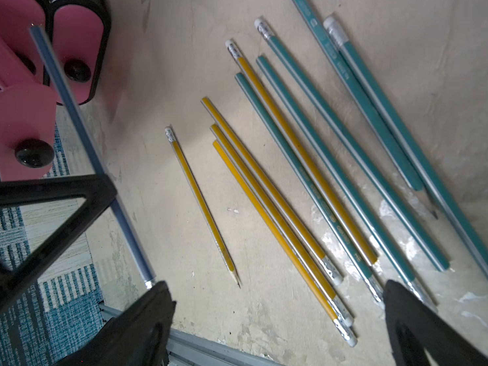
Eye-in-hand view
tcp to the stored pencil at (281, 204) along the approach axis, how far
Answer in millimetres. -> 82
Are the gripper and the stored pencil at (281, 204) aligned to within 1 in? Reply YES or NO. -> YES
